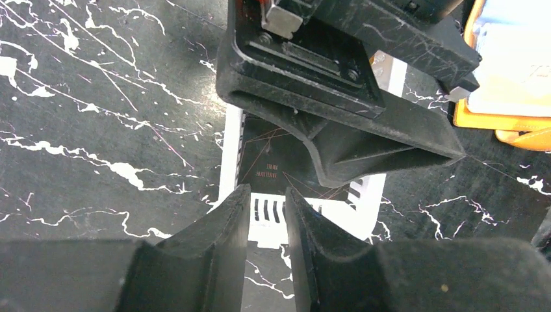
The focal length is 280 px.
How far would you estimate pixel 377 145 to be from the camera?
120mm

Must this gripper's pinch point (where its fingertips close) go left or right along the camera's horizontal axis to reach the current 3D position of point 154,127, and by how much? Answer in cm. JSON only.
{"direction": "left", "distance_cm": 8.3}

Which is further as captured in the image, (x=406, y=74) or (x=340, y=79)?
(x=406, y=74)

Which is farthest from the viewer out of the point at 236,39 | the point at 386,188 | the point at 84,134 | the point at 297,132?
the point at 386,188

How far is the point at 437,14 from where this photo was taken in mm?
89

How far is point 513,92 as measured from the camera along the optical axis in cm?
21.6

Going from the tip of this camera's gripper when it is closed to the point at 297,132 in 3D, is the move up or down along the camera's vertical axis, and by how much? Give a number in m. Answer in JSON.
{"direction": "up", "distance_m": 0.027}

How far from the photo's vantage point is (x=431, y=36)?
0.284 ft

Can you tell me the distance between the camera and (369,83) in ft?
0.29

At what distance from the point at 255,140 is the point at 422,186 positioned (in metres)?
0.15

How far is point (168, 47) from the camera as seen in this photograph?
0.659ft

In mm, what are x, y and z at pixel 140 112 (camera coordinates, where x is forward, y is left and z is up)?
(205, 95, 34)

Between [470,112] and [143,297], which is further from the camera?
[470,112]

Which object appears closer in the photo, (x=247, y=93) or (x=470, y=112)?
(x=247, y=93)

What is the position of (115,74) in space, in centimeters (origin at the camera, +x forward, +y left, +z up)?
(20.0, 11.1, 6.1)

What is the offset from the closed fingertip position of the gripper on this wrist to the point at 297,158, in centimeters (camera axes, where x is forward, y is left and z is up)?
(6.3, -2.3, 1.8)

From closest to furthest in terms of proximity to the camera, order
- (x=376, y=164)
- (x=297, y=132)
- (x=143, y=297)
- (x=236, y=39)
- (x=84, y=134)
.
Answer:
1. (x=143, y=297)
2. (x=236, y=39)
3. (x=297, y=132)
4. (x=376, y=164)
5. (x=84, y=134)

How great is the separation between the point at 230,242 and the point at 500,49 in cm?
25.2

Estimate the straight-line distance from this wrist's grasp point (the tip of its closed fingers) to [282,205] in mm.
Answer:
71

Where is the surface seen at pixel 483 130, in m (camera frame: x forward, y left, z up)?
(0.234, -0.180, 0.024)

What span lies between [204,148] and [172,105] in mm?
39

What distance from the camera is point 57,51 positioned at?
0.637ft

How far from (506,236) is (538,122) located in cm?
10.3

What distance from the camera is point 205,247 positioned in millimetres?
69

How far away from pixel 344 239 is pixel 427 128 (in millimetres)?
60

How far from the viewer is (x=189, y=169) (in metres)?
0.21

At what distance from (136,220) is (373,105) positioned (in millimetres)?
199
